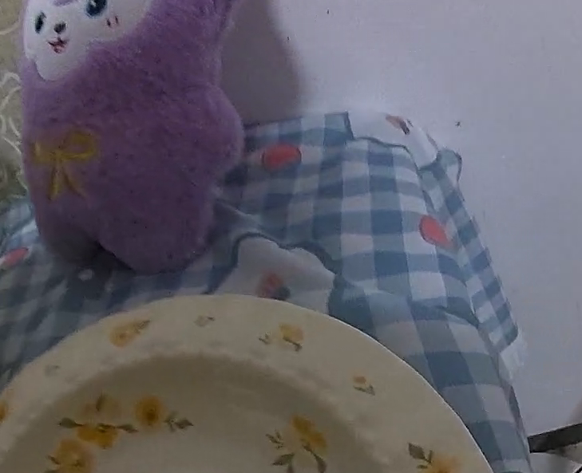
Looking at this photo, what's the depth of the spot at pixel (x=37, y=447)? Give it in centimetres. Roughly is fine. 15 cm from the camera.
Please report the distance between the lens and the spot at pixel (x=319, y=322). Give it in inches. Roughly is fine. Roughly 6 in from the viewpoint.
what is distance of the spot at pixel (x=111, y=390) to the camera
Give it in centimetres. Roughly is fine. I'd say 16 cm.
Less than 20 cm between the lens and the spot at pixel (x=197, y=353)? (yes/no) yes
